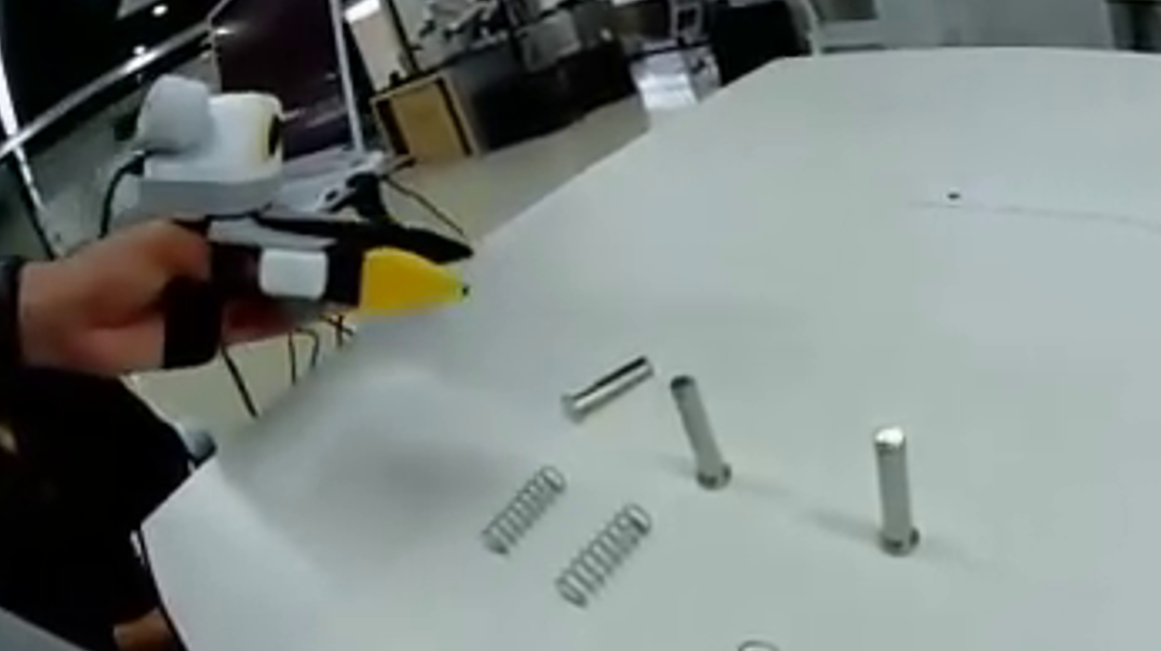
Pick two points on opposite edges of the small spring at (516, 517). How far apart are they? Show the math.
Physical size ≈ 5.5 cm
Edge pixels: (491, 546), (558, 471)
Apparent size = √((558 - 491)² + (546 - 471)²) = 101 px
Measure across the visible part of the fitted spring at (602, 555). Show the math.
Physical size ≈ 5.5 cm
Edge pixels: (566, 595), (644, 511)
Apparent size = √((644 - 566)² + (595 - 511)²) = 115 px
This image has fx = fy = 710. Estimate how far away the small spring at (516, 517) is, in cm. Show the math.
Distance from the camera = focal length · physical size / apparent size = 710 · 5.5 / 101 = 38.7 cm
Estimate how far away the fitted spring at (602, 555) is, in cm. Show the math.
Distance from the camera = focal length · physical size / apparent size = 710 · 5.5 / 115 = 34.0 cm
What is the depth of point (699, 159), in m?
0.781
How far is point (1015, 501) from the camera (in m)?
0.280
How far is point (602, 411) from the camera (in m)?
0.424
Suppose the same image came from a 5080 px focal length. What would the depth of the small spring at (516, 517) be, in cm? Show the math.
Distance from the camera = focal length · physical size / apparent size = 5080 · 5.5 / 101 = 276.6 cm
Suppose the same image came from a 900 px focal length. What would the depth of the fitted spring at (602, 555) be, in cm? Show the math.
Distance from the camera = focal length · physical size / apparent size = 900 · 5.5 / 115 = 43.0 cm
